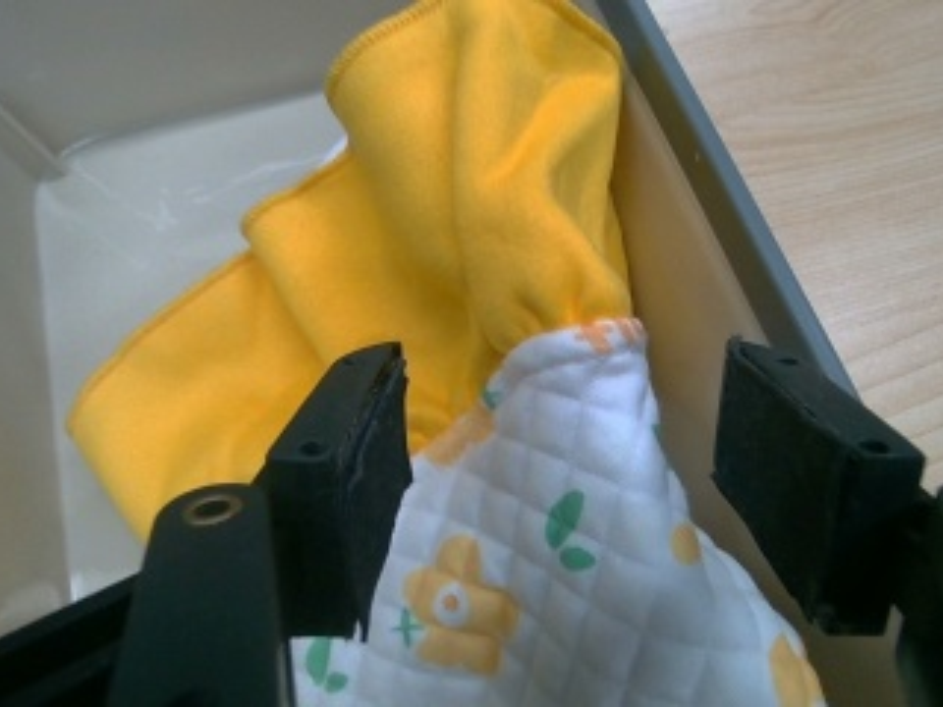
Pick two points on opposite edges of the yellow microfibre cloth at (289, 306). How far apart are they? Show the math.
Real size: about 16.0 cm
Endpoints: (77, 443), (620, 94)
Size in the image = sqrt((620 - 77)^2 + (443 - 94)^2) = 645 px
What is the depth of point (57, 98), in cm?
20.8
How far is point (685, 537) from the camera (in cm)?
10.8
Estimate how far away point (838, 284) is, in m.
0.223
